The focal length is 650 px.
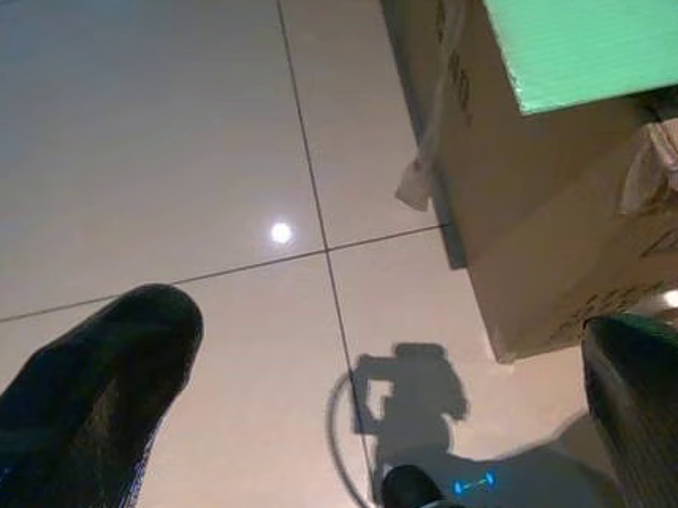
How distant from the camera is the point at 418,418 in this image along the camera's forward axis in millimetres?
739

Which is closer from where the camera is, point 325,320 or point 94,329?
point 94,329

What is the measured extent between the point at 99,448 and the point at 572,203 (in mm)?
382

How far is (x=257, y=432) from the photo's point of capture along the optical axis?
0.75 meters

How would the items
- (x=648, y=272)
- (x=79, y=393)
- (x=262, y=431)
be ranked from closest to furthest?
(x=79, y=393) → (x=648, y=272) → (x=262, y=431)

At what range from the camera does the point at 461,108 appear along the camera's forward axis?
614 mm

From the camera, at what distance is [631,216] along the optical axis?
0.34m

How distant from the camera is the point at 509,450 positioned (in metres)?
0.72

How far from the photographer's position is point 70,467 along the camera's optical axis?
2.54 inches

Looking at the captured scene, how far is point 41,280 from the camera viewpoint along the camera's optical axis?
33.03 inches

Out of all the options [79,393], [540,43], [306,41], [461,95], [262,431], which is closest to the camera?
[79,393]

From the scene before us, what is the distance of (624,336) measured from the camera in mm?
93

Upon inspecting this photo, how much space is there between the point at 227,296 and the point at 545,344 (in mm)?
384

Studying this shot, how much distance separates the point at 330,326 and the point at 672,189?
0.51 meters

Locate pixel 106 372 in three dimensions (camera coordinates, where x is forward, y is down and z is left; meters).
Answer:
(0.074, 0.014, 0.027)

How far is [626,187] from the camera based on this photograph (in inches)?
13.08

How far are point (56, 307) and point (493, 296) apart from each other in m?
0.55

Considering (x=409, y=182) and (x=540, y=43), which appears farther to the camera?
(x=409, y=182)

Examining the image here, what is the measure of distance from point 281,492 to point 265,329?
19.3cm

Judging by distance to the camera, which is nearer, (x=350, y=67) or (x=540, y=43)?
(x=540, y=43)

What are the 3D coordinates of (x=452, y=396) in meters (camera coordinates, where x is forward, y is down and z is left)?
(0.744, 0.167, -0.131)

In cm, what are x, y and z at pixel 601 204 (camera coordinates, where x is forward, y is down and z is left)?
(36.7, -2.7, -14.8)

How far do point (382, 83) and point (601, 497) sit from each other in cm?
57.8
